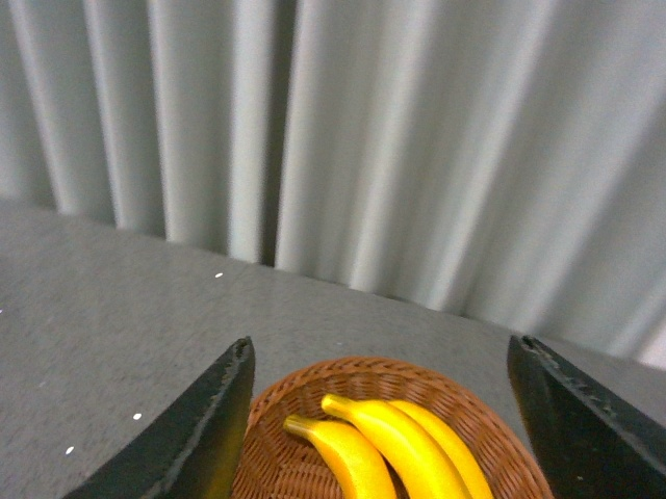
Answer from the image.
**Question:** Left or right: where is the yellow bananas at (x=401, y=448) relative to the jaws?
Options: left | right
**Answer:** right

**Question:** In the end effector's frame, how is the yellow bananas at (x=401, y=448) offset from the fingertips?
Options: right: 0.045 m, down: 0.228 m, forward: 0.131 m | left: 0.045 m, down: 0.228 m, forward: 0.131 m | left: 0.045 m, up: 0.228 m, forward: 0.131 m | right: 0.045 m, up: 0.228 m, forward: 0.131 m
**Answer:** right: 0.045 m, down: 0.228 m, forward: 0.131 m

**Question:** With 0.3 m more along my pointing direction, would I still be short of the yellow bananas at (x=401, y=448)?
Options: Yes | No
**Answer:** No

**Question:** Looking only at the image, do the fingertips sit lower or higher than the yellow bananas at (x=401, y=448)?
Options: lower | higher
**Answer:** higher

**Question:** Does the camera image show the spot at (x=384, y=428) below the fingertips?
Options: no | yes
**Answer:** yes

